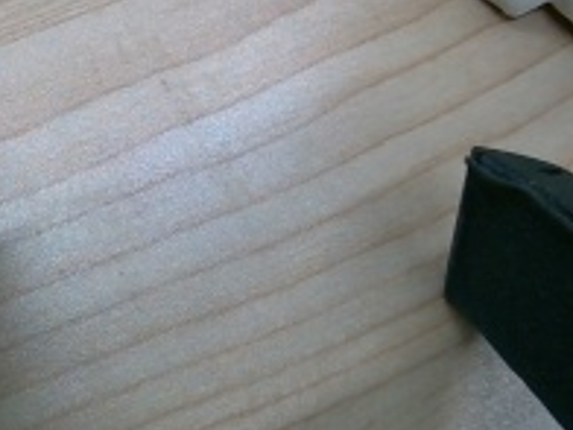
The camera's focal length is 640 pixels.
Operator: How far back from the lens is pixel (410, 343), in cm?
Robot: 10.3 cm
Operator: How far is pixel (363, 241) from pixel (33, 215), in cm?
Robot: 5.5 cm
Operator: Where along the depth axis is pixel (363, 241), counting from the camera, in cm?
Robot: 10.8 cm
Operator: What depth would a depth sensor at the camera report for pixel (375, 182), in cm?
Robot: 11.3 cm
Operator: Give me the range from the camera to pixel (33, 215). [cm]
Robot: 9.9 cm
